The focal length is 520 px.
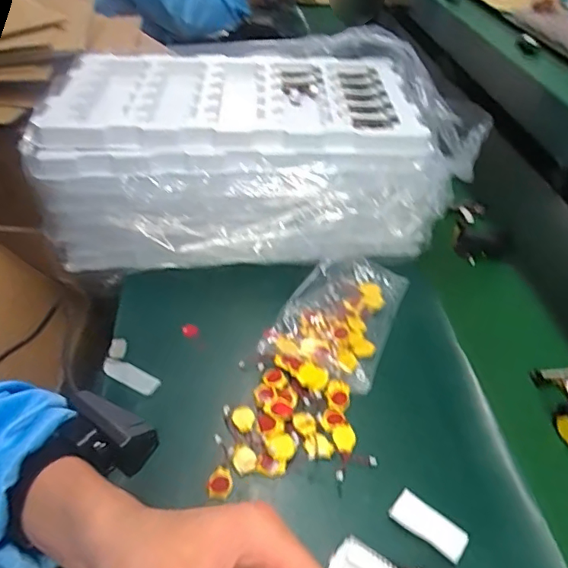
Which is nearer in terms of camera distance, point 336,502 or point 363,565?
point 363,565

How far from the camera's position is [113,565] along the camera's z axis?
0.257m

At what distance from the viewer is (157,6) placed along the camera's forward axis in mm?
1268

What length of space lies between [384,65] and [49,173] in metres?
0.468

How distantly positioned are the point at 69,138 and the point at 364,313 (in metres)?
0.370

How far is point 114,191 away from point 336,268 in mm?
263

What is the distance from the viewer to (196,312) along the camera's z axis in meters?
0.572

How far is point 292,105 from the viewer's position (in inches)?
26.44

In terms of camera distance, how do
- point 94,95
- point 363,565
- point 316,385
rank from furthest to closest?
1. point 94,95
2. point 316,385
3. point 363,565

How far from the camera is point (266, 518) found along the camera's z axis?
0.260 m

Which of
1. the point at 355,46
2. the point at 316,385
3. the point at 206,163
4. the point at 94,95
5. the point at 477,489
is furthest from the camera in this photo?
the point at 355,46

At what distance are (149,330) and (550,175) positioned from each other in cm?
71.4

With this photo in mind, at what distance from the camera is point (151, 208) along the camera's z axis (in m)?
0.566

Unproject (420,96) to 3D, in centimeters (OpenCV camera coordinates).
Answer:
(18.7, -25.7, 71.3)

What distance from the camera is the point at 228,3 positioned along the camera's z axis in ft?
4.185

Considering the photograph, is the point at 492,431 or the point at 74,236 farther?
the point at 74,236

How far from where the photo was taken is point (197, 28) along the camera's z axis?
1266 mm

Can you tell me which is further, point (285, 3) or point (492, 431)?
point (285, 3)

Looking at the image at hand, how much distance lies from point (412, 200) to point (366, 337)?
0.165m

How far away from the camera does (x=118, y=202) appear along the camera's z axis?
22.23 inches

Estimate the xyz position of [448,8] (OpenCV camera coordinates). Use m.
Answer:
(0.559, -0.933, 1.762)

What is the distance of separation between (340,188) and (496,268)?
9.74 inches

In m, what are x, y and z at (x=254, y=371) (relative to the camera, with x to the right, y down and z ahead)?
(-0.029, 0.087, 0.515)
